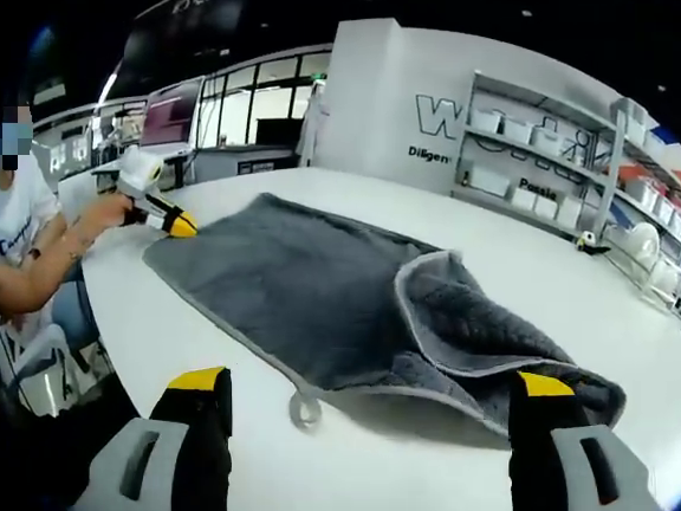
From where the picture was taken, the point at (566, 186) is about 177.2 cm away.
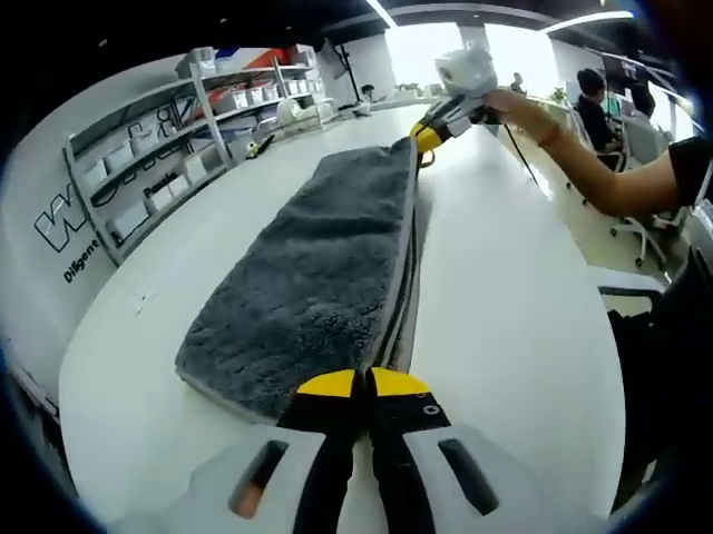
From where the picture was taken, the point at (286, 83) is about 271.2 cm away.
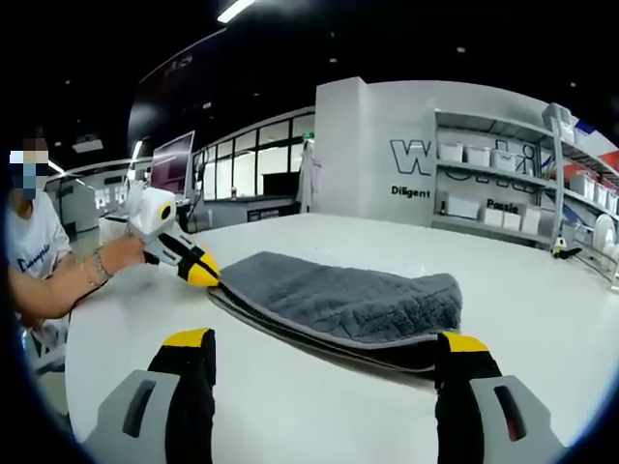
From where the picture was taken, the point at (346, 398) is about 13.1 cm away.
